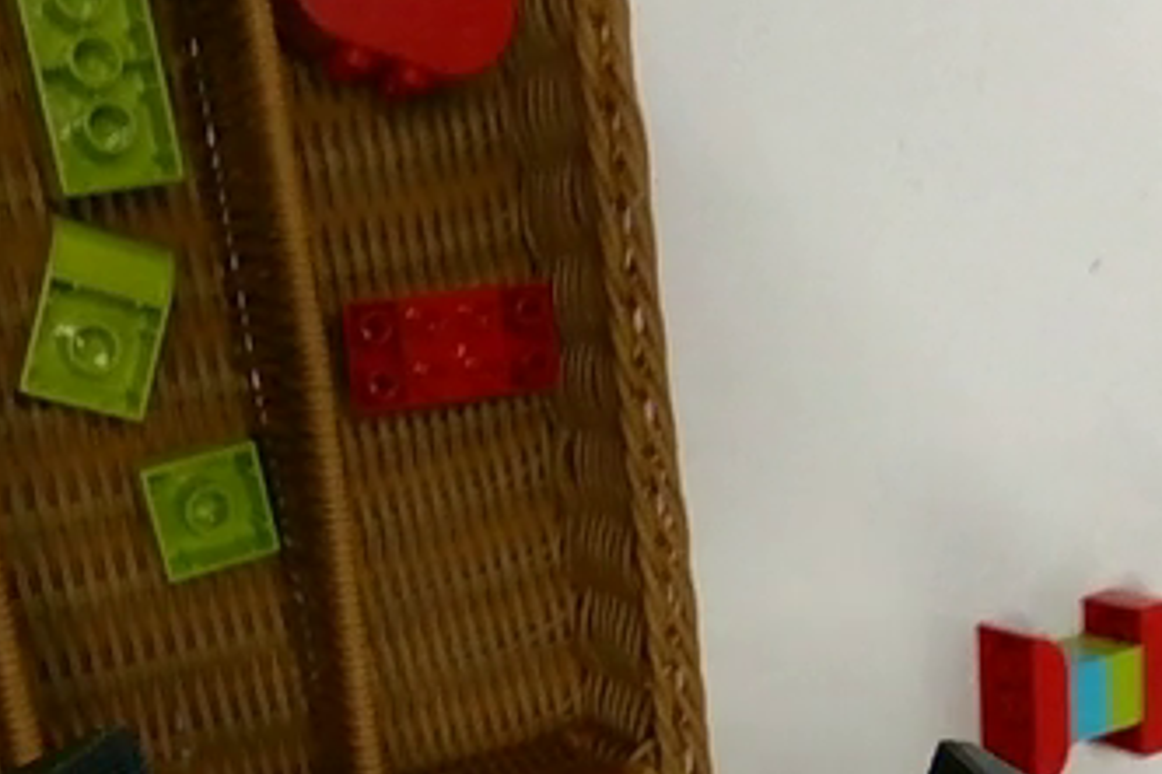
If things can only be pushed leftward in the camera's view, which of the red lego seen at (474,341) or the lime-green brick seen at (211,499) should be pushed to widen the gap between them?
the lime-green brick

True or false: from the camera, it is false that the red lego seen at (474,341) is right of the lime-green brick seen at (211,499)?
false

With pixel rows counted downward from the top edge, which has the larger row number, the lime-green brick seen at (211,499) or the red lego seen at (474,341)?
the lime-green brick

